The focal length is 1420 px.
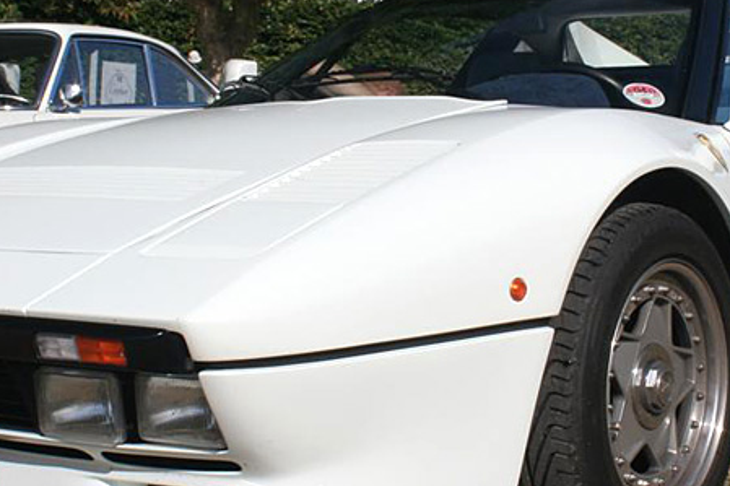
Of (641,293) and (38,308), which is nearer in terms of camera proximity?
(38,308)

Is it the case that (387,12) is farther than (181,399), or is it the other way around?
(387,12)

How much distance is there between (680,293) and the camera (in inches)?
115

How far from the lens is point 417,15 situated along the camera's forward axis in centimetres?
392

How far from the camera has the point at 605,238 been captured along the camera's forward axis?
2.65 meters

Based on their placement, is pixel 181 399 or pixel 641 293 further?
pixel 641 293

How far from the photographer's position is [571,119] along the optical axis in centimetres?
283

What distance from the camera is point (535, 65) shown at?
136 inches

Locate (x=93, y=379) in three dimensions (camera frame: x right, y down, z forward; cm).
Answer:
(-43, 22, 229)

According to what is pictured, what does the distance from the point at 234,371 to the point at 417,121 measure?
1047 mm

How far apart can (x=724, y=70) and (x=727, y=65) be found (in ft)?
0.09

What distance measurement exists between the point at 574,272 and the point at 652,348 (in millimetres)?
376

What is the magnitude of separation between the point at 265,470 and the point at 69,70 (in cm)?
446

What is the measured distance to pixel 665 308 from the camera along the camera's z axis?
292 cm

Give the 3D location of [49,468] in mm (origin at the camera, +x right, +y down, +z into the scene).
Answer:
(-532, 381, 2417)

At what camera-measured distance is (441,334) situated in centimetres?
234

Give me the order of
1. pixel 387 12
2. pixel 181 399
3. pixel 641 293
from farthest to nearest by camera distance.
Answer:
pixel 387 12 → pixel 641 293 → pixel 181 399

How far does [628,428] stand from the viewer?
2822mm

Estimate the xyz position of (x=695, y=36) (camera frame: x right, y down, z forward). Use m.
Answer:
(0.79, -0.50, 3.37)

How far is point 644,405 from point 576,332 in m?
0.40

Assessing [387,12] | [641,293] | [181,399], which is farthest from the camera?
[387,12]

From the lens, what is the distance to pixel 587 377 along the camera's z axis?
2531 mm

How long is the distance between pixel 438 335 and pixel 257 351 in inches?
13.2
